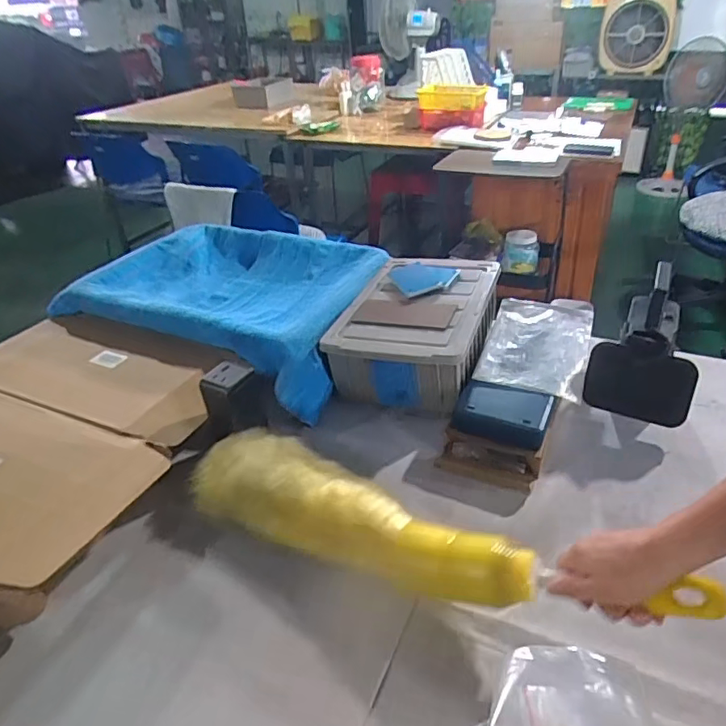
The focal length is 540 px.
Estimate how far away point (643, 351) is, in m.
0.678
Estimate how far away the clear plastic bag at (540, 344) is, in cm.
81.0
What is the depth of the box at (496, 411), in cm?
70.5
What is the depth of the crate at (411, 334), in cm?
85.5
